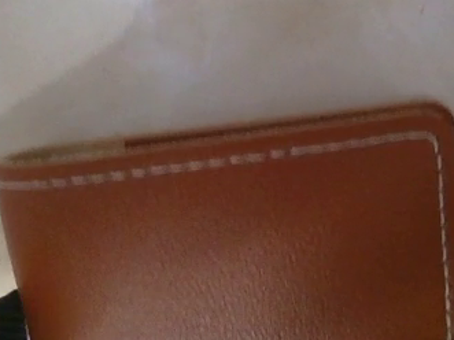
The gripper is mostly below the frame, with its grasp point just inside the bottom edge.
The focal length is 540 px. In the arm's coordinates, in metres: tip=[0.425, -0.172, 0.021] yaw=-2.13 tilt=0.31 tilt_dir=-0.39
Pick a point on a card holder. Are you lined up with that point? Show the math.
Card holder: pixel (237, 292)
Where the gripper would land: (268, 324)
Offset right in the picture ≈ -0.005 m
Offset up in the picture ≈ 0.008 m
Picture right, in the arm's axes = (cos(yaw), sin(yaw)) = (cos(-2.13), sin(-2.13)) = (-0.531, -0.848)
Picture up, in the arm's axes = (-sin(yaw), cos(yaw)) = (0.848, -0.531)
Move = offset right * picture right + offset up * picture up = -0.005 * (-0.531, -0.848) + 0.008 * (0.848, -0.531) = (0.009, 0.000) m
Target = tip + move = (0.425, -0.172) + (0.009, 0.000) = (0.434, -0.172) m
Distance to move = sqrt(0.009^2 + 0.000^2) = 0.009 m
Lined up (within 0.02 m)? 0.009 < 0.02, so yes
